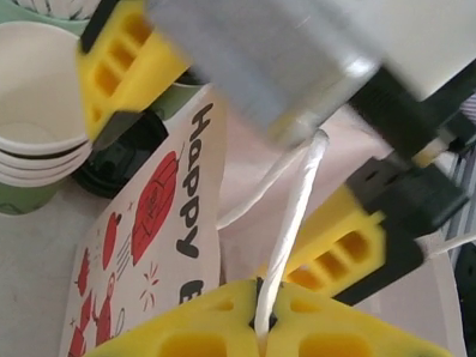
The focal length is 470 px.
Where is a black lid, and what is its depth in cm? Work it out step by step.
Location: (108, 168)
Edges: (88, 189), (159, 118)
Size in pixels = √((159 − 88)² + (189 − 118)²) = 100 px
True size ≈ 9.0 cm
Depth = focal length × true size ÷ size in pixels = 470 × 9.0 ÷ 100 = 42.3 cm
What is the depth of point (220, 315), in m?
0.076
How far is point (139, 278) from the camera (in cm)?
22.0
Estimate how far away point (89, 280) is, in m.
0.315
